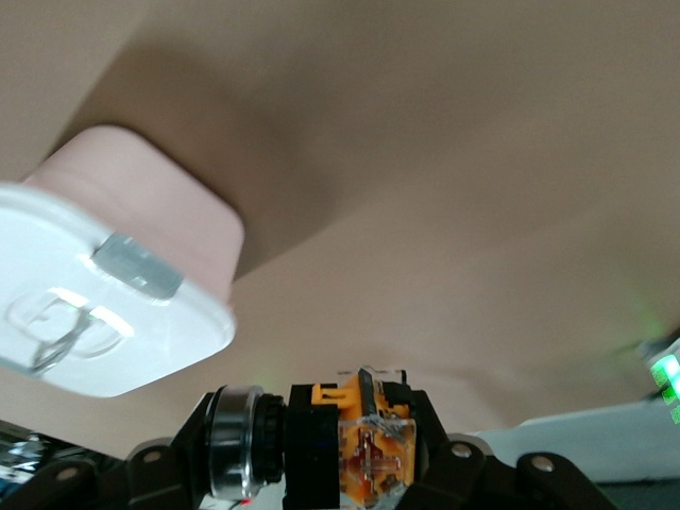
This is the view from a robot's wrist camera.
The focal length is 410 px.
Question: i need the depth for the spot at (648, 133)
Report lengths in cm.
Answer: The range from the camera to the spot at (648, 133) is 34.7 centimeters.

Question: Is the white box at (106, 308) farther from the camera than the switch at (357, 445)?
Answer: Yes.

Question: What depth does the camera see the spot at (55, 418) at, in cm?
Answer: The distance between the lens and the spot at (55, 418) is 116.7 centimeters.

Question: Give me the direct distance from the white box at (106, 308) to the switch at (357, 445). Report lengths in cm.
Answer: The real-world distance between the white box at (106, 308) and the switch at (357, 445) is approximately 32.6 centimeters.

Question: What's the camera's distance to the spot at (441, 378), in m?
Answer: The range from the camera to the spot at (441, 378) is 0.711 meters.

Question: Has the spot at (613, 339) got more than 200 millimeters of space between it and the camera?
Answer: Yes.

